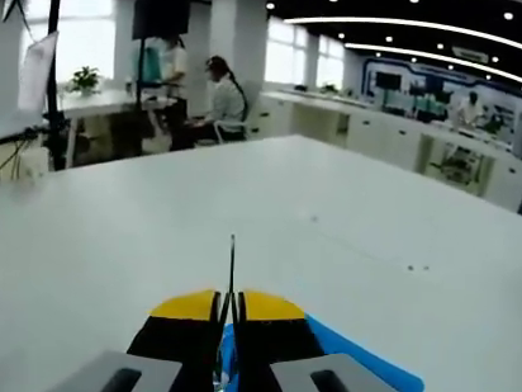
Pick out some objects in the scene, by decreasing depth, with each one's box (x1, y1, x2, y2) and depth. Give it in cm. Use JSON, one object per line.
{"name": "black monitor", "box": [375, 71, 402, 90], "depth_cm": 465.0}
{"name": "black monitor", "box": [426, 75, 443, 95], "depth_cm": 408.1}
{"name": "white cabinet", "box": [256, 96, 294, 138], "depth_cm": 339.9}
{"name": "green potted plant", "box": [70, 66, 99, 95], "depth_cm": 268.7}
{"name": "white cabinet", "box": [347, 113, 389, 160], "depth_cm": 235.9}
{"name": "white cabinet", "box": [385, 124, 422, 171], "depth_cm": 207.2}
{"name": "blue cloth", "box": [132, 46, 162, 82], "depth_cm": 170.9}

